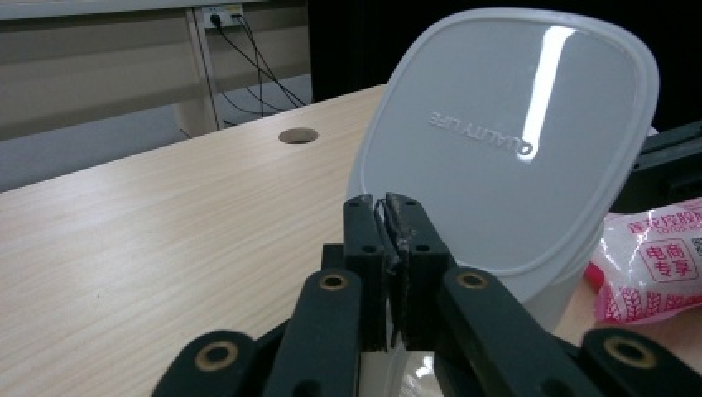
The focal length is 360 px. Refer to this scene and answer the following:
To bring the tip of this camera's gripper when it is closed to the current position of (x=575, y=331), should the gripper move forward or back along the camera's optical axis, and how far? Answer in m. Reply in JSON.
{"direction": "forward", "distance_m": 0.097}

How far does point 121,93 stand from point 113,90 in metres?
0.03

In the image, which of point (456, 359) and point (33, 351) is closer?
point (456, 359)

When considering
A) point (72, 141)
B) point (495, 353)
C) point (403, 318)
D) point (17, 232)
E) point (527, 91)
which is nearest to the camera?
point (495, 353)

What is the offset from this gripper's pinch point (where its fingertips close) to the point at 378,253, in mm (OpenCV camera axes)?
(-4, 5, -35)

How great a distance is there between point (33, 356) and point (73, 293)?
0.05 m

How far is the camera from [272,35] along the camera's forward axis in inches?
63.33

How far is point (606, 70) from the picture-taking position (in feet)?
0.32

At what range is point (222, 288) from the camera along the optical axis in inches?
9.51

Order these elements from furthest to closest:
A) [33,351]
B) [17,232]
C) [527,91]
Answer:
[17,232], [33,351], [527,91]

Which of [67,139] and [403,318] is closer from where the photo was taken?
[403,318]

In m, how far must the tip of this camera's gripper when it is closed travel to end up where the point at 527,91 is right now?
0.06

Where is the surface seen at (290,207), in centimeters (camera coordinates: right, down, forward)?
(-5.4, 0.8, 32.0)

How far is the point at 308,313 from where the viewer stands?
0.06m

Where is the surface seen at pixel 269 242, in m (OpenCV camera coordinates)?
(-0.064, 0.034, 0.281)

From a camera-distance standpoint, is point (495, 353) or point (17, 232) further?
point (17, 232)

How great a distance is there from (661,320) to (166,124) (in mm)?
2469

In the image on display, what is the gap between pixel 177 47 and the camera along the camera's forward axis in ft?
4.76

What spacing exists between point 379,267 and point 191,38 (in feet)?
5.46

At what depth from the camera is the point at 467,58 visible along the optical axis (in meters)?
0.14

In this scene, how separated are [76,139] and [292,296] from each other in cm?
239.8

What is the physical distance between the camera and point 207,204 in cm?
32.5

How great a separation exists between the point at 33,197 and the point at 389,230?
0.39m

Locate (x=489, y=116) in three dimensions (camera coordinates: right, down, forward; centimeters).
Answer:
(4.6, -2.8, 12.0)

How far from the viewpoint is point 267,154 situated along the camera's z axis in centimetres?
40.7

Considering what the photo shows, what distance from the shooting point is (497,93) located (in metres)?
0.12

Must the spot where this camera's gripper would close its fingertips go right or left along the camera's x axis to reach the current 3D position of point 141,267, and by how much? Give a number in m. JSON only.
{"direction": "left", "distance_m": 0.161}
